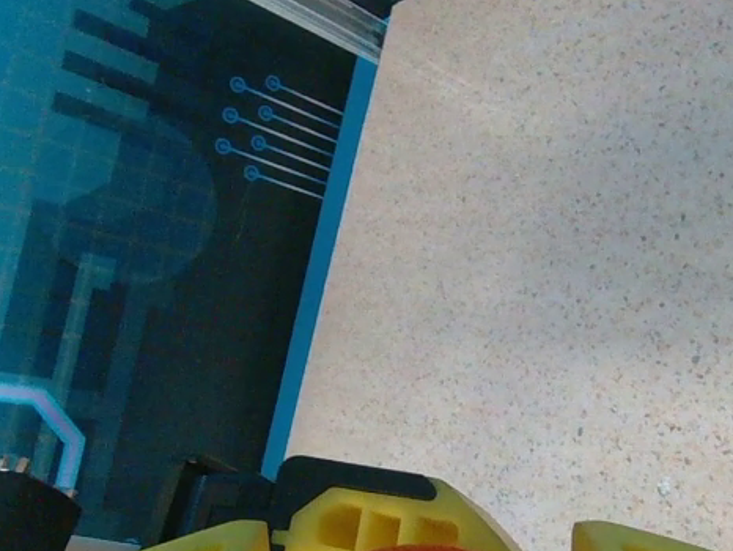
I'd like the distance from the camera to pixel (x=425, y=512). A rough figure will do. Answer: 5 inches
Can you tell if pixel (x=134, y=265) is closer to the camera than pixel (x=589, y=93)? Answer: no
Please give distance of pixel (x=436, y=57) from pixel (x=209, y=296). A rough figure will do. Answer: 14 inches
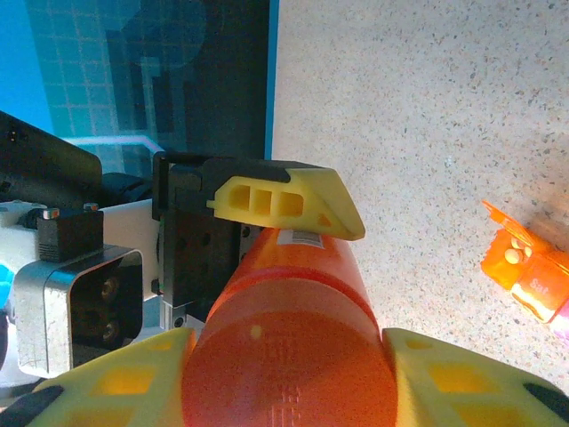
I'd like the distance from the camera to pixel (x=481, y=76). A rough figure will do. Answer: 10 inches
Can you tell if pixel (x=26, y=264) is closer to the camera than pixel (x=552, y=247)? Answer: yes
Please give distance of pixel (x=455, y=306) from pixel (x=341, y=84). A rough figure will do. Answer: 12 inches
